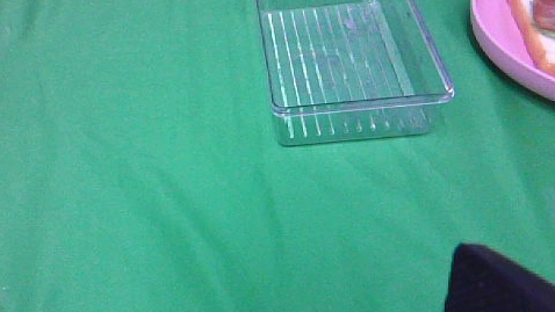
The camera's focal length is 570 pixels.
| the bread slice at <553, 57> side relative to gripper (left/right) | Right |
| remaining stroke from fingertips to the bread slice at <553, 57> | 351 millimeters |
